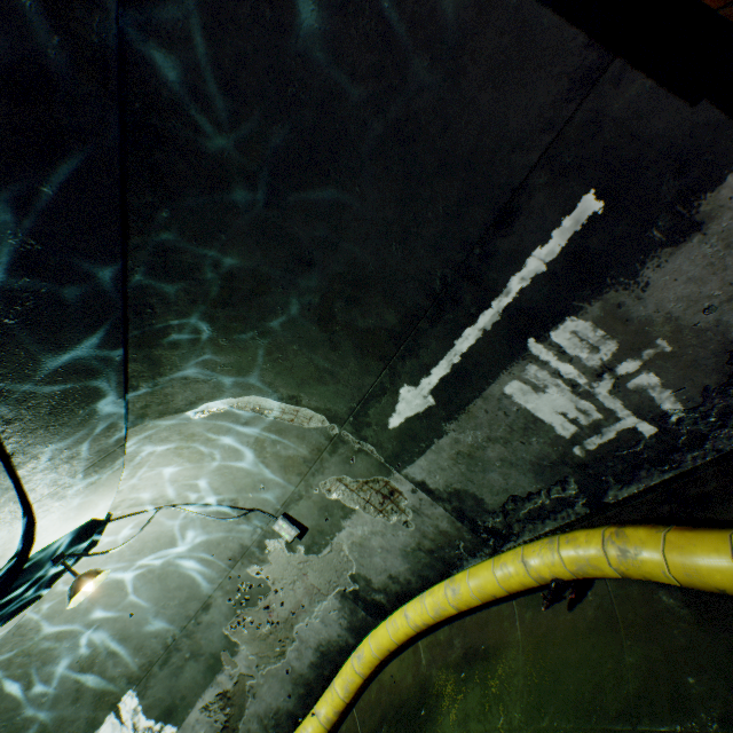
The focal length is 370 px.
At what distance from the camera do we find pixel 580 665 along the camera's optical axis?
331 cm

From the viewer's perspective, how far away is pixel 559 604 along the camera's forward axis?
3.80 metres

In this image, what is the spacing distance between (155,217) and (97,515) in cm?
372

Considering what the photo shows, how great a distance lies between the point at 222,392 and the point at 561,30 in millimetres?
3971

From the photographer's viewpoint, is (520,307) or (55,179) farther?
(520,307)

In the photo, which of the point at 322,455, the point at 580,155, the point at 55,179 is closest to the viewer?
the point at 55,179

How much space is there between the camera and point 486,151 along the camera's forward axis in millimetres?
2455

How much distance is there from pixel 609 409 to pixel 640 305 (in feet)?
3.07

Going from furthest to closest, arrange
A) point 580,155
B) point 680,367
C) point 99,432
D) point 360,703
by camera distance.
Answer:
point 360,703
point 99,432
point 680,367
point 580,155

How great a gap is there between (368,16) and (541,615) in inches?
208

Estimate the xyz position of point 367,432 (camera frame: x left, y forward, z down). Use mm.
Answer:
(-7, 4594, 825)

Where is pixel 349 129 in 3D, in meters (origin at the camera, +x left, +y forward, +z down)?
(0.10, 2.32, -1.49)

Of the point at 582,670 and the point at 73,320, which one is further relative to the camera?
the point at 582,670

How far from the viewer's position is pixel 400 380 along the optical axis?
3934 millimetres

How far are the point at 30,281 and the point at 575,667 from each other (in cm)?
500

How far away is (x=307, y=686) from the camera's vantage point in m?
6.07

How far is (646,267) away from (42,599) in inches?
288

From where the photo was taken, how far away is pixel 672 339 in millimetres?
2658

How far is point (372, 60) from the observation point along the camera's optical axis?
2.06 metres

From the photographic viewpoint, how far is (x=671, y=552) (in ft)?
8.95

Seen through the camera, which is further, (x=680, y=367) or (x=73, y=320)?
(x=680, y=367)

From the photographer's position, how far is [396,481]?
485cm

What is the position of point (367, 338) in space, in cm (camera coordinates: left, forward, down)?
(-1, 368, -28)
